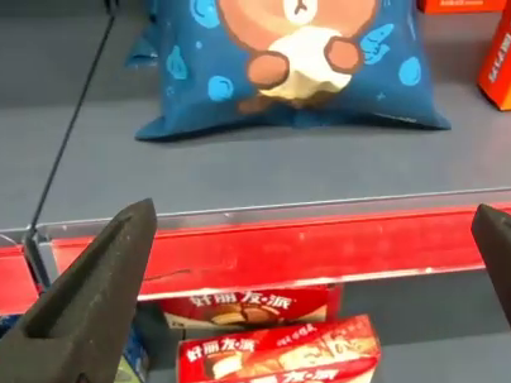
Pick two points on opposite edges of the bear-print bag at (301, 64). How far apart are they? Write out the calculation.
Real size ≈ 15.2 cm
Opposite edges: (160, 70), (425, 60)
Apparent size = √((425 − 160)² + (70 − 60)²) = 265 px
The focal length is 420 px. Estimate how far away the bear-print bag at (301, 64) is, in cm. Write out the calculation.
Depth = focal length × real size / apparent size = 420 × 15.2 / 265 = 24.1 cm
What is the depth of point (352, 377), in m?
0.513
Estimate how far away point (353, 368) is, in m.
0.495
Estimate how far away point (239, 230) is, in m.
0.216
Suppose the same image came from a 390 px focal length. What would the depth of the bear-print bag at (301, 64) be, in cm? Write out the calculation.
Depth = focal length × real size / apparent size = 390 × 15.2 / 265 = 22.4 cm
